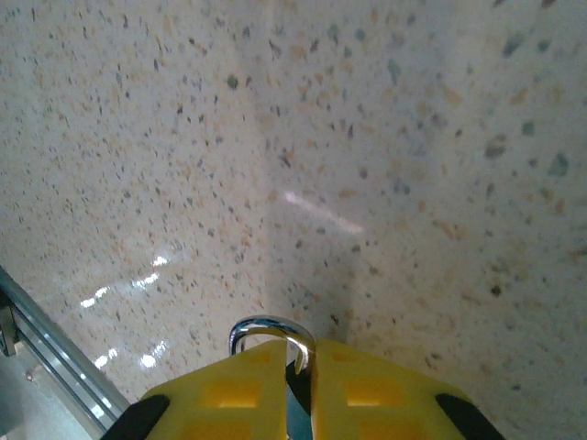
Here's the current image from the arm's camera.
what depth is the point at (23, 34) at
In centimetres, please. About 14.4 centimetres
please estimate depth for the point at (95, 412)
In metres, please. About 0.247 metres
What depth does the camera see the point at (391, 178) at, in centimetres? About 7.5 centimetres
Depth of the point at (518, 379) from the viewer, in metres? About 0.072 metres
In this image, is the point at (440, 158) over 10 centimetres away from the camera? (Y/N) N
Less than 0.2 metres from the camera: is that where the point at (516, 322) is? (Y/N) Y
